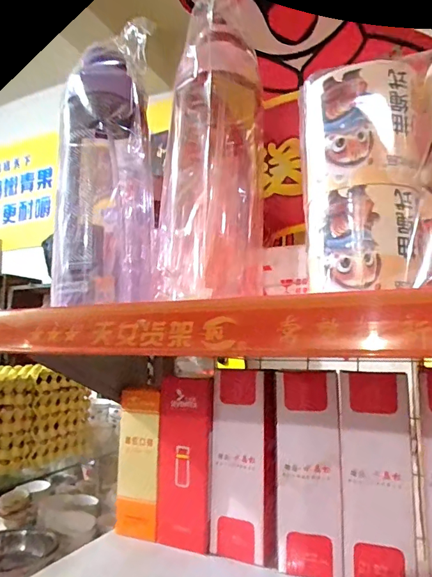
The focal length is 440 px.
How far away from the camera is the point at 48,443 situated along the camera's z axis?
2.096 metres

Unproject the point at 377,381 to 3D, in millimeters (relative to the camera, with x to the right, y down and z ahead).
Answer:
(172, 99, 467)

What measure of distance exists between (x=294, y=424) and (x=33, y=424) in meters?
1.838

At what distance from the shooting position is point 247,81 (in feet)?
1.419

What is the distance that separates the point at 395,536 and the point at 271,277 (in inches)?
11.62

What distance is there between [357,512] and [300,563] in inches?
3.33

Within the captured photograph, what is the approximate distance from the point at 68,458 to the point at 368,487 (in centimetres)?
218.5

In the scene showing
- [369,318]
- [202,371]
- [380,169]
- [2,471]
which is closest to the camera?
[369,318]

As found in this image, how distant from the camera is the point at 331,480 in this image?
467mm

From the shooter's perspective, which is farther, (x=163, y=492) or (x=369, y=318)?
(x=163, y=492)

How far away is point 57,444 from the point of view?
7.018 feet

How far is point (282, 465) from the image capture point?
48.6 cm

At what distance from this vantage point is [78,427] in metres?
2.246

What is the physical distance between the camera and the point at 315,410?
485mm

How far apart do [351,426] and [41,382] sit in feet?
6.296

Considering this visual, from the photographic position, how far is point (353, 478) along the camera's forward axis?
457 mm

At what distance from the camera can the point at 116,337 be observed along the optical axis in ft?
1.098

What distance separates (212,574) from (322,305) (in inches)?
16.27

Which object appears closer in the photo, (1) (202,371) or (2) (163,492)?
(2) (163,492)

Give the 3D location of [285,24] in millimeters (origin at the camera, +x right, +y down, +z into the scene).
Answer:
(90, -340, 566)

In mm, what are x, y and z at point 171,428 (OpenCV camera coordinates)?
(-56, 177, 557)

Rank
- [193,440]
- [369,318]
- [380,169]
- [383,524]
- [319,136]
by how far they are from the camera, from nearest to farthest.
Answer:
[369,318] < [380,169] < [319,136] < [383,524] < [193,440]

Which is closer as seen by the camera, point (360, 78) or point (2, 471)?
point (360, 78)
